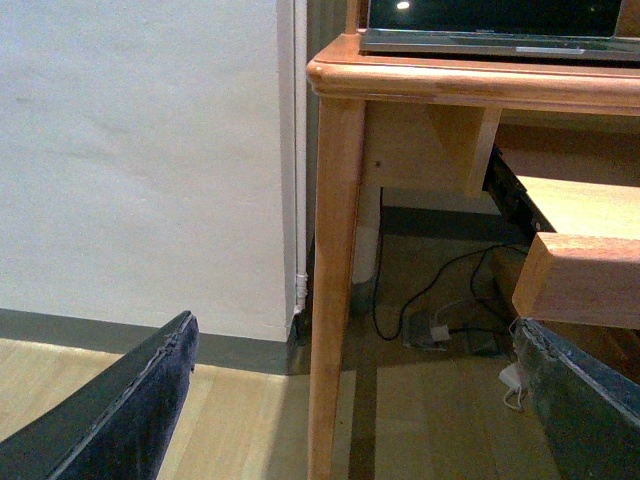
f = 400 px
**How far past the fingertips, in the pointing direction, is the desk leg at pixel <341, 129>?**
26.1 centimeters.

